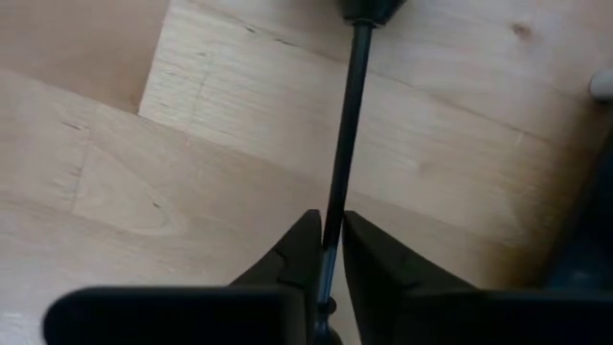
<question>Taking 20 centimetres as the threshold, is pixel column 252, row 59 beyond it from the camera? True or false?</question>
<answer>False.</answer>
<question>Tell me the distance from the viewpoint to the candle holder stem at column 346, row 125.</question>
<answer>9.7 centimetres.</answer>
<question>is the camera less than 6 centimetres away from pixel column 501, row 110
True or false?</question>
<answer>False.</answer>
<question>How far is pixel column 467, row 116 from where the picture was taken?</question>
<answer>12.3 centimetres.</answer>
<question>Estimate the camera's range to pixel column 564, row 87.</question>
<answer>12.4 centimetres.</answer>
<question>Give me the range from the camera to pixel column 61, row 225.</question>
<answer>12.5 centimetres.</answer>
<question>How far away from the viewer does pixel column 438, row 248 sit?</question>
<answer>13.1 centimetres.</answer>
